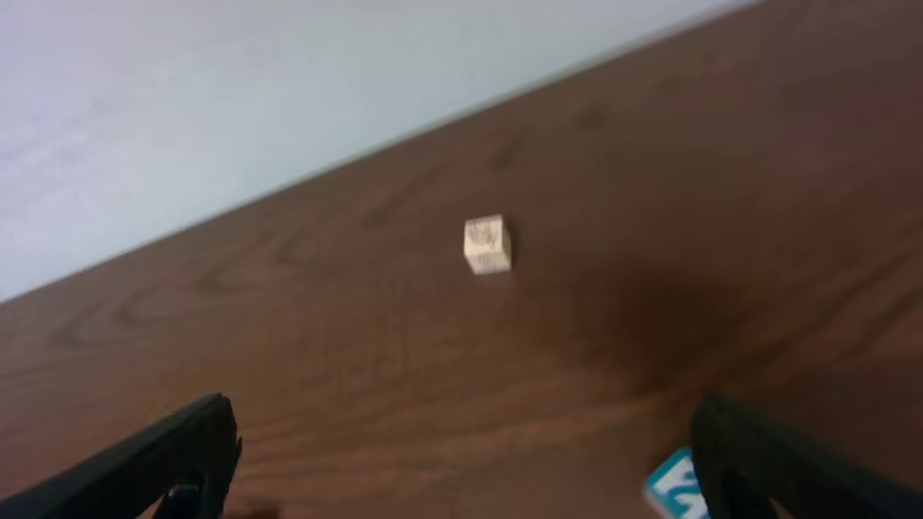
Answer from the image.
Spin the picture half a turn in its own plane. Which side of the block at <674, 496> is the white cube at <488, 250> on then, right or left? Right
Scanning this photo from bottom to top, which of the white cube at <488, 250> or the block at <674, 496> do you reach last? The white cube
To blur out the block at <674, 496> for privacy, which half of the image should I blur, left or right? Right
If you ran a tape measure from the lens to each object, which of the white cube at <488, 250> or the block at <674, 496> would give the larger reading? The white cube
If a waterline drawn on the image rose steadily from its bottom edge, which of the block at <674, 496> or the white cube at <488, 250> would it reach first? The block
Which direction should the white cube at <488, 250> be pushed, away from the camera or toward the camera, so it ends up the same distance from the lens as the block at <674, 496>? Toward the camera
